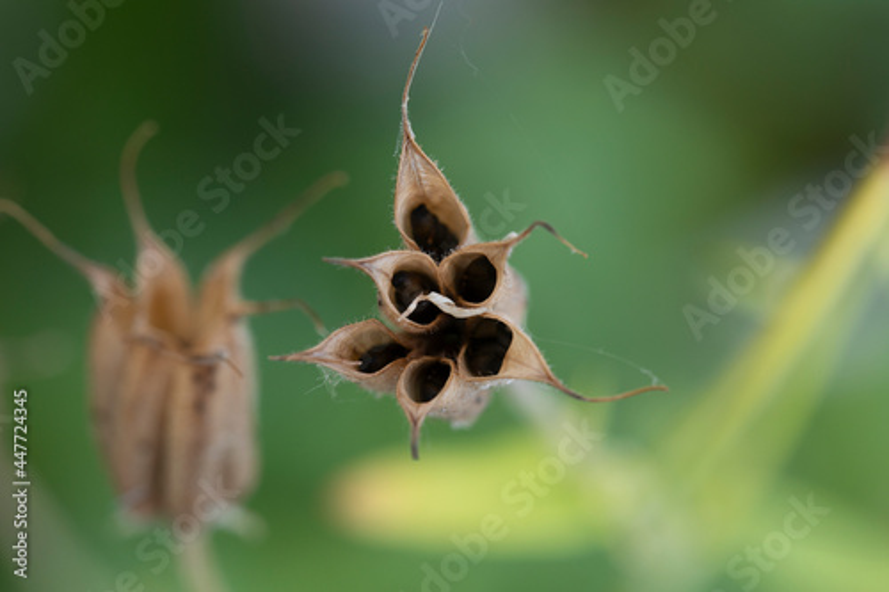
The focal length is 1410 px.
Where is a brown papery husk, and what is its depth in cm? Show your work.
Pixel: (425, 185)
Opposite edges: (424, 31), (440, 258)
Size in the image = sqrt((440 - 424)**2 + (258 - 31)**2) = 228 px
Actual size ~ 1.7 cm
Distance from the camera = focal length * actual size / size in the image = 1410 * 1.7 / 228 = 10.5 cm
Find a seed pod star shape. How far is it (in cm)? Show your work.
Pixel: (440, 308)
Opposite edges: (425, 31), (457, 425)
Size in the image = sqrt((457 - 425)**2 + (425 - 31)**2) = 395 px
Actual size ~ 3.0 cm
Distance from the camera = focal length * actual size / size in the image = 1410 * 3.0 / 395 = 10.7 cm
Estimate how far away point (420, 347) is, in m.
0.11
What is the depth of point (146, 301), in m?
0.14
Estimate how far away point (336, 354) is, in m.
0.10
